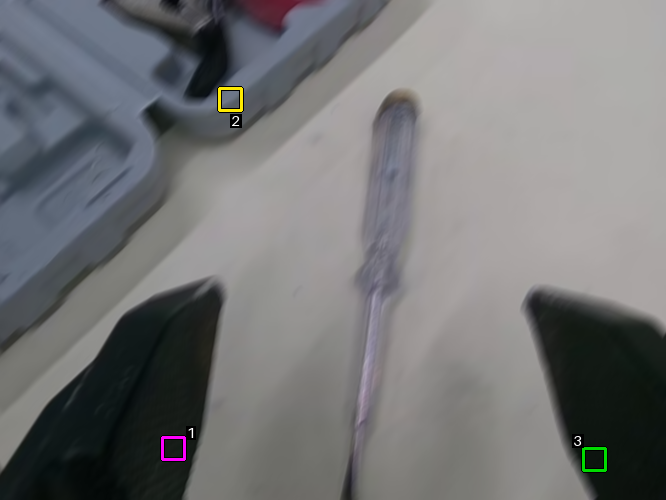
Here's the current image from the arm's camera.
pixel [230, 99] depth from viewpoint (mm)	145
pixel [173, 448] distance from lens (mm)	72
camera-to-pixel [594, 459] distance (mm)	74
